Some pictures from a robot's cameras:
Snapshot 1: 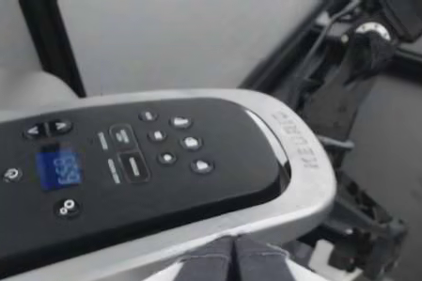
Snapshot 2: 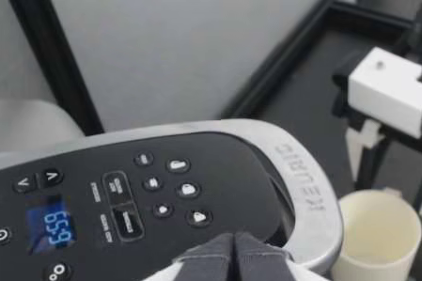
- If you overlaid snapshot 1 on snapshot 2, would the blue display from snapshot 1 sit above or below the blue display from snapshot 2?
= above
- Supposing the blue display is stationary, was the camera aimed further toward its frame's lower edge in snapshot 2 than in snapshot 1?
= no
